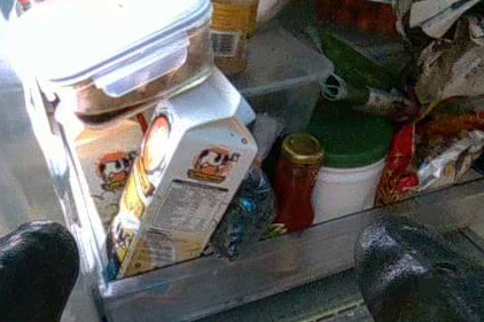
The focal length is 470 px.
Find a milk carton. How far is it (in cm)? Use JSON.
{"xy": [193, 163], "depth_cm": 35.8}
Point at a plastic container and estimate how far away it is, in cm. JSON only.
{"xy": [356, 140], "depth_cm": 43.2}
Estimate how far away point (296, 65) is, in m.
0.419
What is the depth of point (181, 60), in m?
0.336
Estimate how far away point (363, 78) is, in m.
0.431
